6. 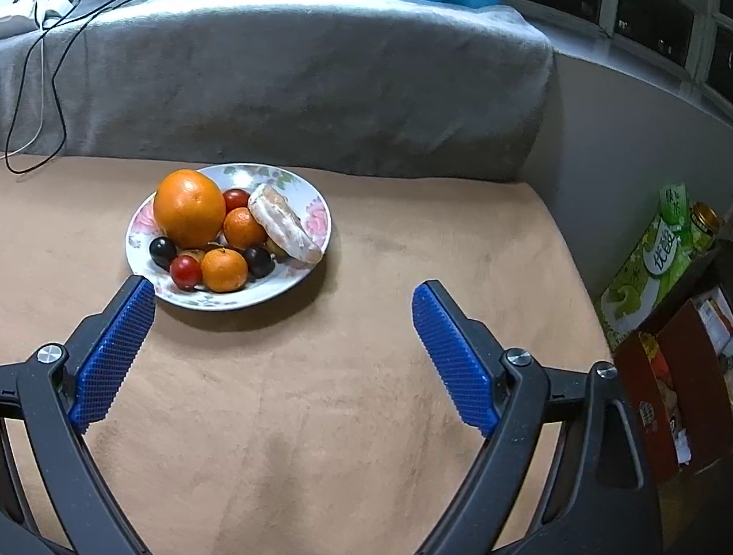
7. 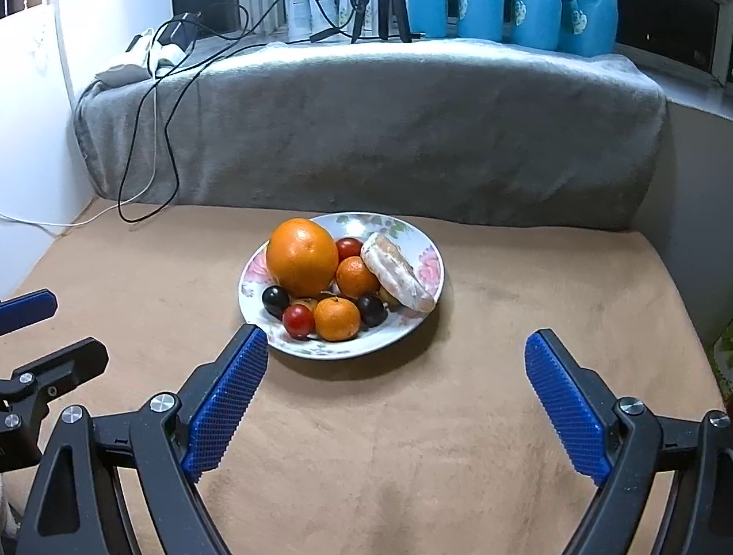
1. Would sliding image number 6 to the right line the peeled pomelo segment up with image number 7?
Yes.
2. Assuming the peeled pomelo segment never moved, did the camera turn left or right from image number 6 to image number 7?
Left.
